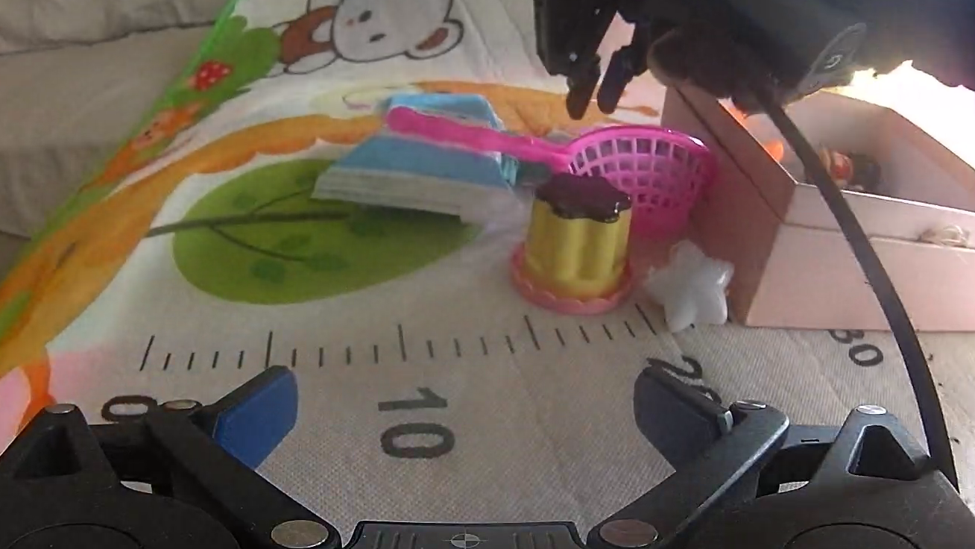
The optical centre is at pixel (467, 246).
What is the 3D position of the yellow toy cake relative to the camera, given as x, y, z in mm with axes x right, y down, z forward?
(44, 2, 221)
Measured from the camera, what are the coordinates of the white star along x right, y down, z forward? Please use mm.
(93, 23, 215)
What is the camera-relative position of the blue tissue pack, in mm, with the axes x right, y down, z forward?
(-22, -32, 266)
